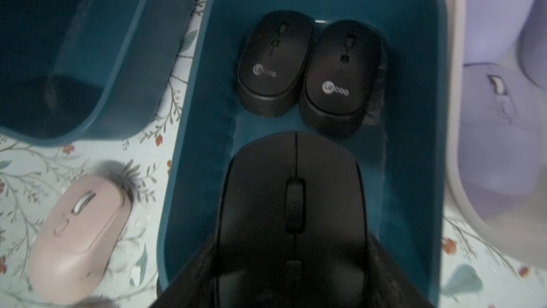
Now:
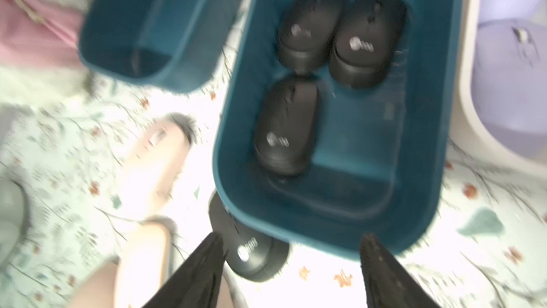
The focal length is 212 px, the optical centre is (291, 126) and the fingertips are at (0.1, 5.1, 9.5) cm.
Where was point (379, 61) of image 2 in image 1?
[355, 108]
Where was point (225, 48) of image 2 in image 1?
[172, 81]
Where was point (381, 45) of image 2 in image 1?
[357, 89]
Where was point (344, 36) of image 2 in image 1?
[314, 76]
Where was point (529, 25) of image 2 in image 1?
[503, 72]
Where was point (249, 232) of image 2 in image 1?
out of view
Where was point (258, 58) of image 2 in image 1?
[214, 101]
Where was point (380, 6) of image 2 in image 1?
[353, 42]
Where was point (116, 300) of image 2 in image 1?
out of view
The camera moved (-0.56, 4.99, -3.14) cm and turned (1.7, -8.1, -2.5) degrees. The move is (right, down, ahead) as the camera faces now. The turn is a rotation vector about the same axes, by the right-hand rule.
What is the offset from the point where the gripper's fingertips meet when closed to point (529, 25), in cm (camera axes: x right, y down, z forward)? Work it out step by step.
In image 1: (503, 72)
Lens distortion: small
With the camera's turn undone = (503, 72) rotated by (-1.7, 8.1, 2.5) degrees = (574, 81)
Shift in y = 81 - 25 = 56 px
Pixels from centre = 81 - 126 = -45 px
Depth = (focal length * move down - pixels from centre * move ahead) / shift = (212 * 4.99 - (-45) * (-3.14)) / 56 = (1057.88 - 141.3) / 56 = 916.58 / 56 = 16.4 cm
Right of the camera ≈ 18.5 cm
Down from the camera ≈ -7.3 cm
Offset = (right, down, depth) - fingertips = (18.5, -7.3, 16.4) - (0.1, 5.1, 9.5) = (18.4, -12.4, 6.9) cm
Is that point where the fingertips would close? no
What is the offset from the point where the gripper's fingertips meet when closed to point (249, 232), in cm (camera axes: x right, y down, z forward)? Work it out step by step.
In image 1: out of view, so can't triangulate
Estimated depth ≈ 19.2 cm
Right of the camera ≈ -3.8 cm
Down from the camera ≈ 8.9 cm
Offset = (right, down, depth) - fingertips = (-3.8, 8.9, 19.2) - (0.1, 5.1, 9.5) = (-3.9, 3.8, 9.7) cm
Is that point where the fingertips would close? no
